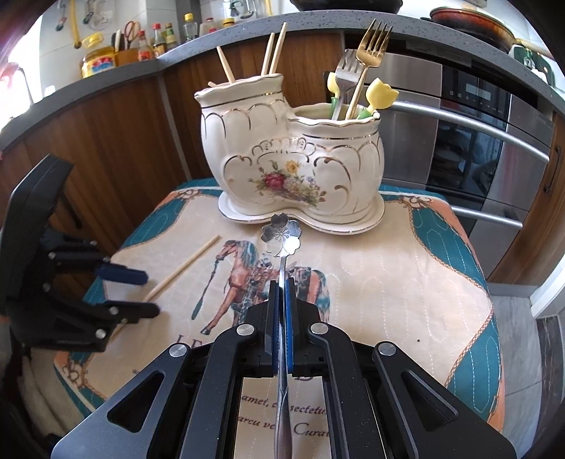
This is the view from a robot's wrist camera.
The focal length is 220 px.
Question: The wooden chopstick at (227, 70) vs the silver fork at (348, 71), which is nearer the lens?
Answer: the silver fork

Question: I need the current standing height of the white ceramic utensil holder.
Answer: 144 mm

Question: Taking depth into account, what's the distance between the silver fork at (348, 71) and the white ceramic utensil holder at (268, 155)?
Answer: 116 mm

